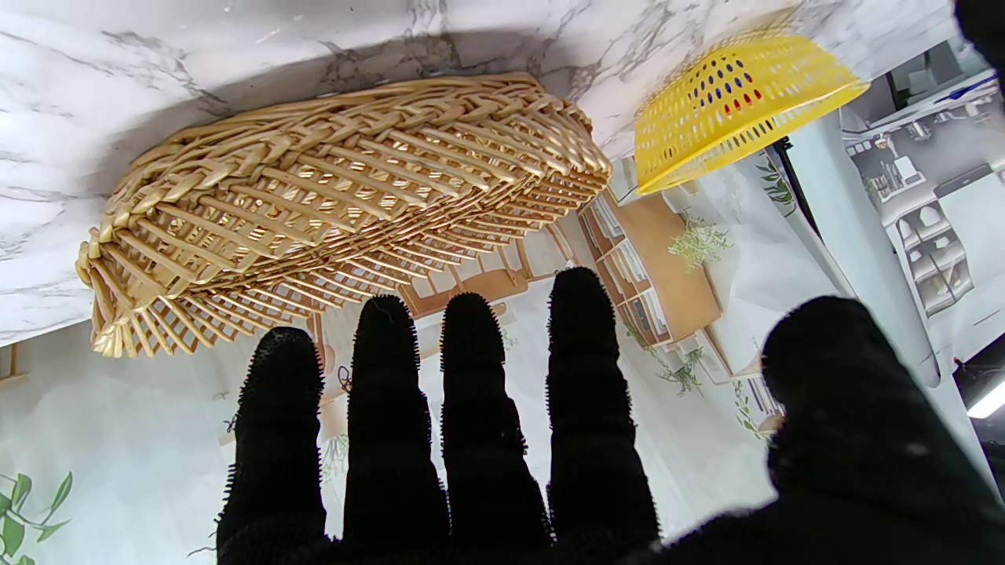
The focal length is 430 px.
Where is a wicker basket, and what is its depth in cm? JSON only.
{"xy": [301, 202], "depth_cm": 16.9}
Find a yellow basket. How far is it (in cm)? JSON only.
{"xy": [769, 83], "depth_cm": 30.7}
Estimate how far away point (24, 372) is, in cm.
52.5
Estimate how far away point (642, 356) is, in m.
0.947
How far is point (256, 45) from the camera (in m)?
0.157
